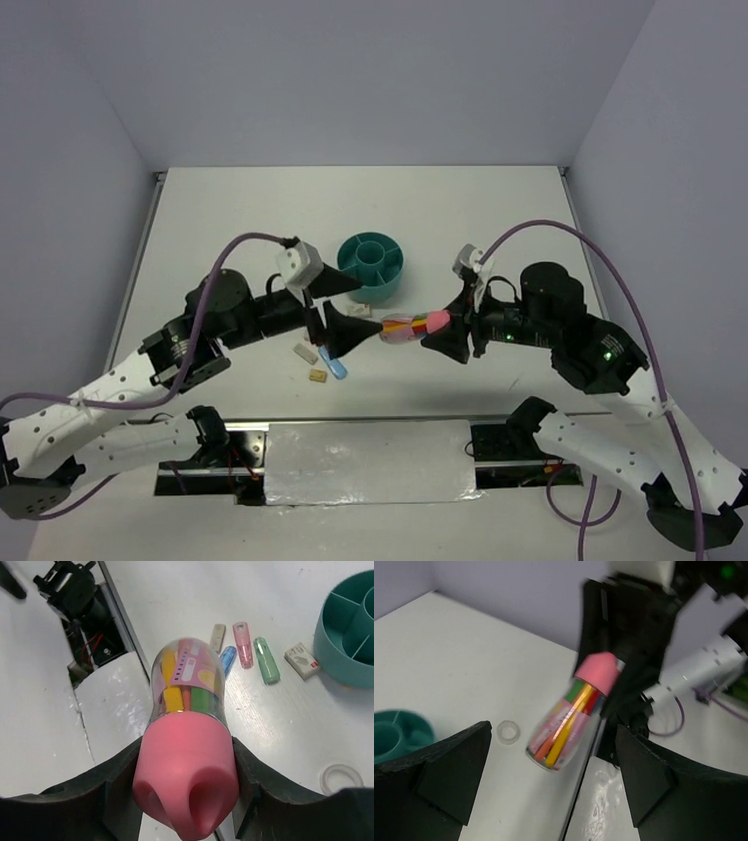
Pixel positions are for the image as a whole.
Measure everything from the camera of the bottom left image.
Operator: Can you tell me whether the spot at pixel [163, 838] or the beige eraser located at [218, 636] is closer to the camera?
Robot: the spot at pixel [163, 838]
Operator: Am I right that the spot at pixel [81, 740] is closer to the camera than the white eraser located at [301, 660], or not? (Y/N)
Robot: N
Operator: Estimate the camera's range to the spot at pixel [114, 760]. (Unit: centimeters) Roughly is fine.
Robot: 10 centimeters, roughly.
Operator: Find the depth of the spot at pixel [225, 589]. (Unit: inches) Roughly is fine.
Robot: Roughly 20 inches from the viewpoint.
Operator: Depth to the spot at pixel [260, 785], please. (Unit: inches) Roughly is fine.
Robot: About 3 inches.
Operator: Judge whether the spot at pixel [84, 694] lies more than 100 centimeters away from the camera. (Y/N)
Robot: N
